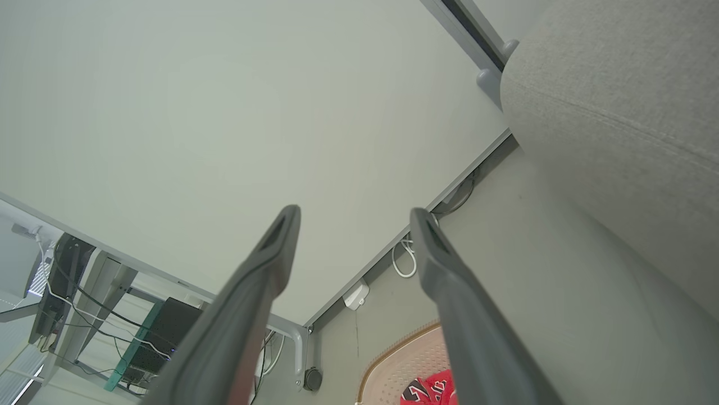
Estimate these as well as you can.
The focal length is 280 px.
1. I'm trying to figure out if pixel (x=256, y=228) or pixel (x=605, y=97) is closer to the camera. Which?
pixel (x=605, y=97)
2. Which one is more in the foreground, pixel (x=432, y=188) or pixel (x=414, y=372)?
pixel (x=414, y=372)
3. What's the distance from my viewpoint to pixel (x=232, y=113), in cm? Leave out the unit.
60.2
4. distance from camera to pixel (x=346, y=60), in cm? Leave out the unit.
57.3
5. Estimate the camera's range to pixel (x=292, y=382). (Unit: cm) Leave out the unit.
96.9
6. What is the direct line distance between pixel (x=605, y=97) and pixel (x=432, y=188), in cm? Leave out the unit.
53.1
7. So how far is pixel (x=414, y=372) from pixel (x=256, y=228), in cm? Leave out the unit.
51.6
